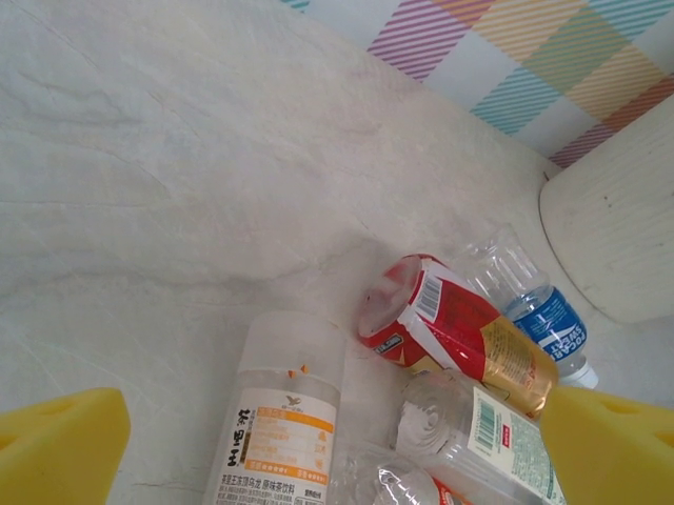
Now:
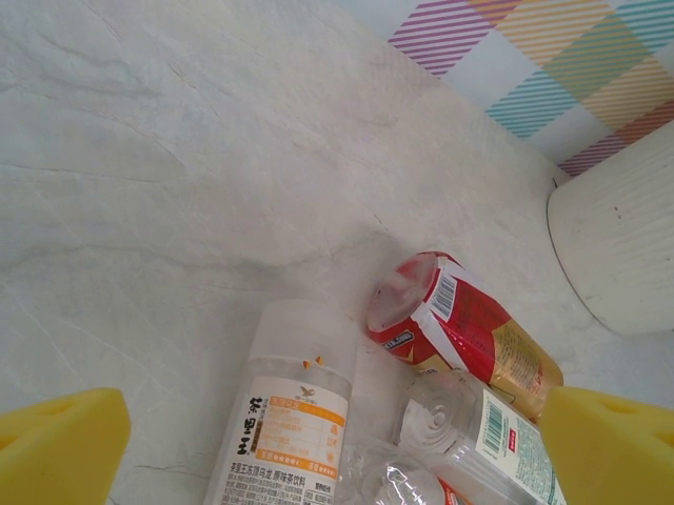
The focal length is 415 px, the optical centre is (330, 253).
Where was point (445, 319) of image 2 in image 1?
[432, 320]
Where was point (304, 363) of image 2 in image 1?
[289, 373]
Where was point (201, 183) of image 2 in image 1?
[185, 204]
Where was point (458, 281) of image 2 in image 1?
[443, 281]
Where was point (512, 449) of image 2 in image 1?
[506, 445]
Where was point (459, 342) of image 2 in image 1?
[448, 342]
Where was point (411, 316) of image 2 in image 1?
[397, 319]
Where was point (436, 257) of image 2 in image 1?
[420, 259]
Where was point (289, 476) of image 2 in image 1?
[277, 484]
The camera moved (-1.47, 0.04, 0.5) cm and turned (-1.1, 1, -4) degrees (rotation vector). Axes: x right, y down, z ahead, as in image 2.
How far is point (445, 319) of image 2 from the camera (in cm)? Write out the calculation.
Same point in image 1: (432, 320)
Lens distortion: small
Corrected for the turn = (432, 320) rotated by (1.1, -1, 4) degrees = (419, 318)
Disparity in x = 419 - 445 = -26 px
Pixels from centre = 419 - 330 = 89 px
Depth = (focal length × move right - pixels from centre × move ahead) / disparity = (415 × (-1.47) - 89 × 0.5) / (-26) = (-610.05 - 44.5) / (-26) = -654.55 / (-26) = 25.2 cm
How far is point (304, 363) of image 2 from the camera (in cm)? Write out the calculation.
Same point in image 1: (289, 373)
Lens distortion: small
Corrected for the turn = (289, 373) rotated by (1.1, -1, 4) degrees = (274, 361)
Disparity in x = 274 - 304 = -30 px
Pixels from centre = 274 - 330 = -56 px
Depth = (focal length × move right - pixels from centre × move ahead) / disparity = (415 × (-1.47) - (-56) × 0.5) / (-30) = (-610.05 - (-28)) / (-30) = -582.05 / (-30) = 19.4 cm
